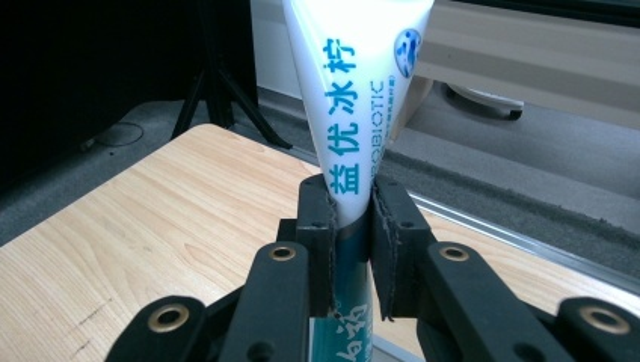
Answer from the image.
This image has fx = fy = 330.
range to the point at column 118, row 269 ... 327 millimeters
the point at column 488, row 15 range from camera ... 1021 millimeters
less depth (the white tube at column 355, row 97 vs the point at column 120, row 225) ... the white tube at column 355, row 97
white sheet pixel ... not visible
